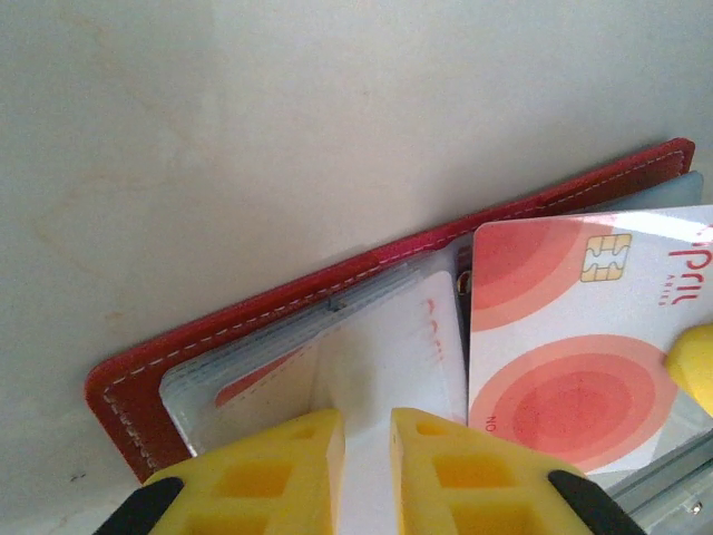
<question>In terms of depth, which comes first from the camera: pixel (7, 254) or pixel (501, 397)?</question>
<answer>pixel (7, 254)</answer>
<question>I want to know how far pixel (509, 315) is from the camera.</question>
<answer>9.7 cm</answer>
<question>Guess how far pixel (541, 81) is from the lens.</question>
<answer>9.5 cm</answer>
